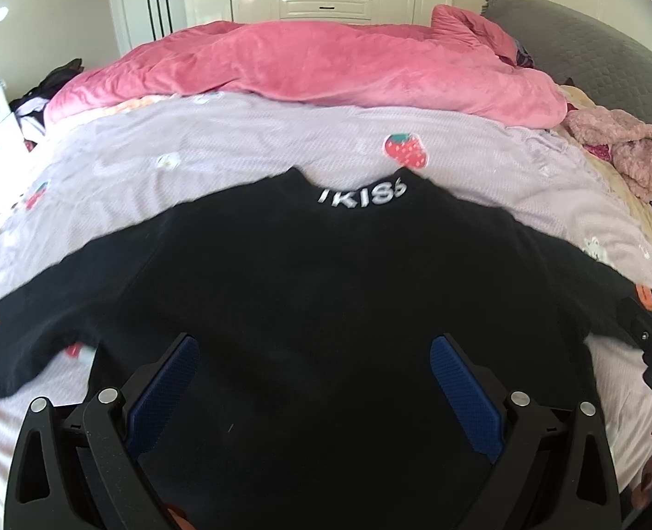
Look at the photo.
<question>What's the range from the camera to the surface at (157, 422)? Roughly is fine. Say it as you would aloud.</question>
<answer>Seven centimetres</answer>
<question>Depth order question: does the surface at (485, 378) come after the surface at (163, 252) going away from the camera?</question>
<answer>Nope</answer>
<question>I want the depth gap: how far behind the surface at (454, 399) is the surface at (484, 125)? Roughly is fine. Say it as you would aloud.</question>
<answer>Thirty-two centimetres</answer>
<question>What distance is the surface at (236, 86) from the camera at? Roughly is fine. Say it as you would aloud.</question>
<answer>Forty-three centimetres</answer>
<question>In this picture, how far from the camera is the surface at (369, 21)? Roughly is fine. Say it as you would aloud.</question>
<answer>One hundred seventy-eight centimetres</answer>
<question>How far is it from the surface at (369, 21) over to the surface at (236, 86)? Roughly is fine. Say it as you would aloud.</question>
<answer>Two hundred thirty-two centimetres</answer>
